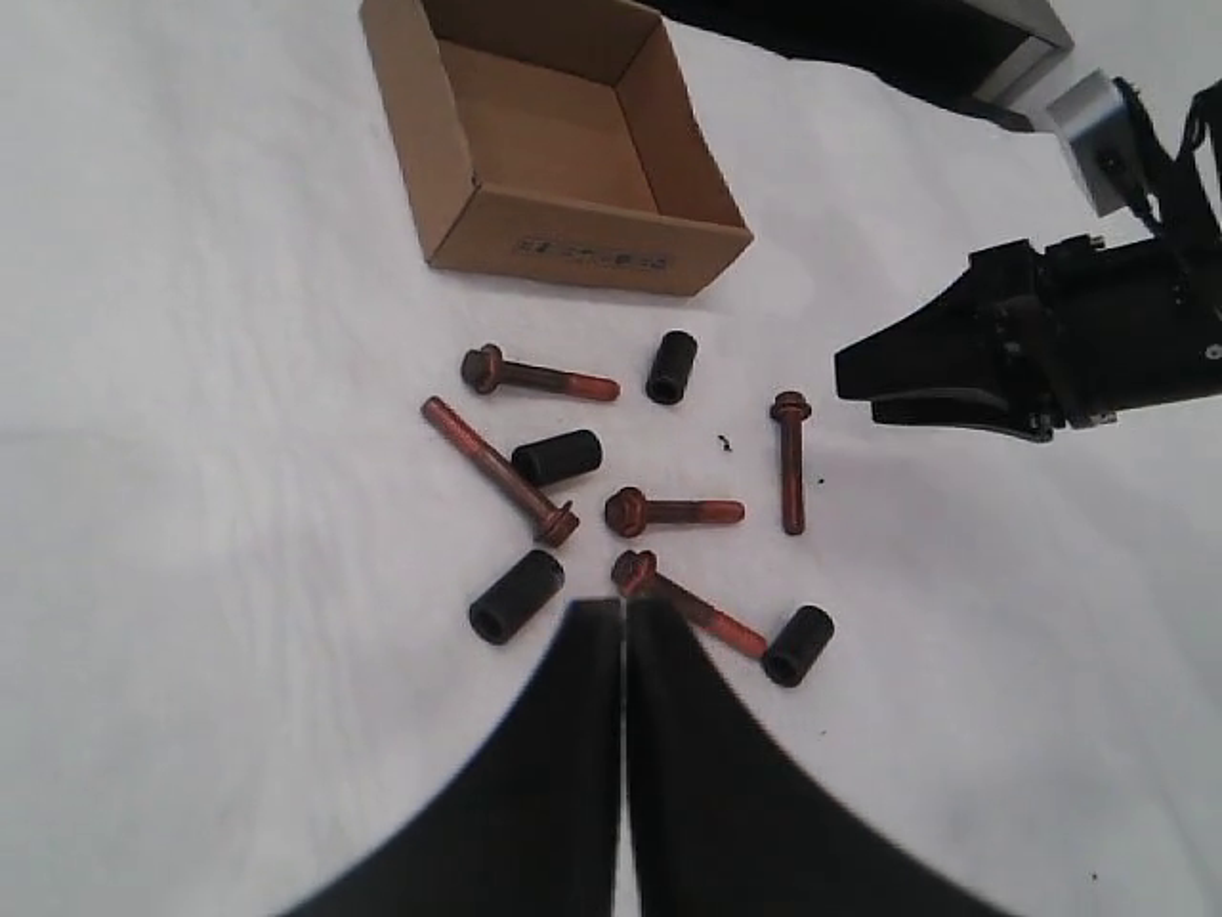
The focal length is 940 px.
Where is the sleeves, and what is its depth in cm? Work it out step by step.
Pixel: (556, 457)
Edge pixels: (516, 471), (599, 448)
Span in the image = sqrt((599 - 516)**2 + (471 - 448)**2) = 86 px
Physical span ~ 3.5 cm
Distance from the camera = focal length * physical span / span in the image = 940 * 3.5 / 86 = 38.3 cm
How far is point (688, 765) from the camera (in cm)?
7.8
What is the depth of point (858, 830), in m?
0.069
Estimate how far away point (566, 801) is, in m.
0.073
